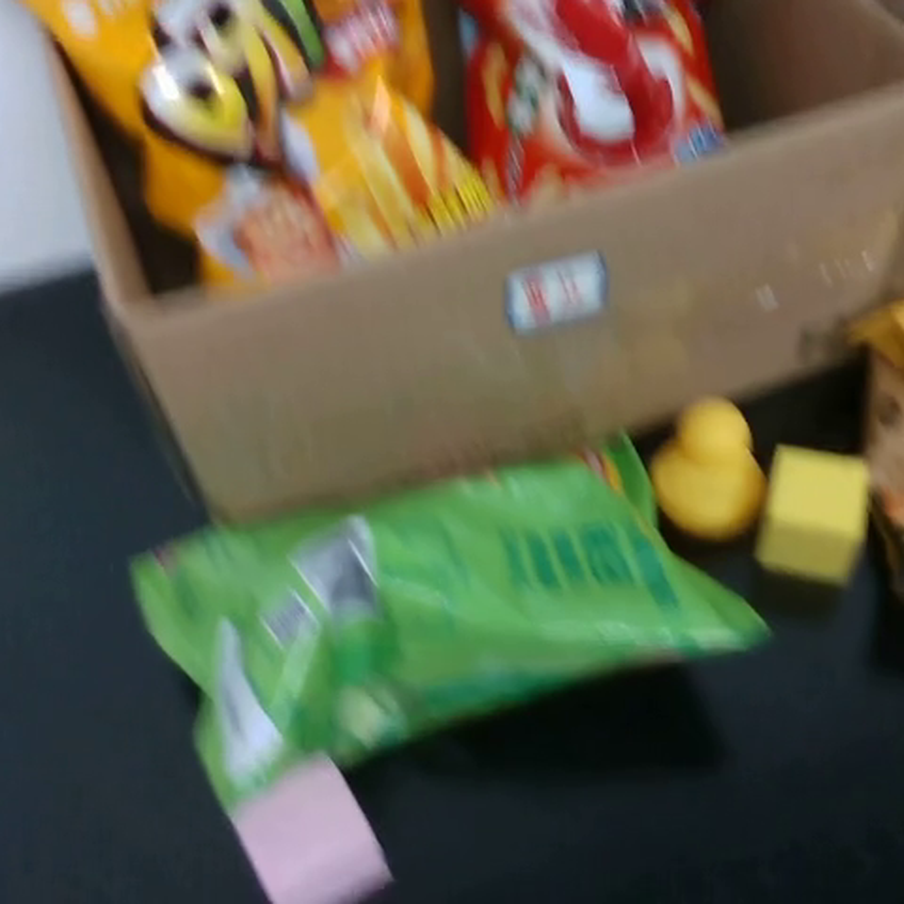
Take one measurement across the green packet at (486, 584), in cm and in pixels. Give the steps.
True size: about 17.6 cm
Opposite edges: (191, 676), (656, 532)
Apparent size = sqrt((656 - 191)^2 + (676 - 532)^2) = 487 px
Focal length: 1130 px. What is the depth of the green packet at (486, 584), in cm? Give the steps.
Distance from the camera = focal length * true size / apparent size = 1130 * 17.6 / 487 = 40.8 cm
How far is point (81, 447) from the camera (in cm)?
52.4
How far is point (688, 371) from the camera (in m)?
0.49
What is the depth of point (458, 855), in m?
0.41
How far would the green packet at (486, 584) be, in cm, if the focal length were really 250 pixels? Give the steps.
Distance from the camera = focal length * true size / apparent size = 250 * 17.6 / 487 = 9.0 cm
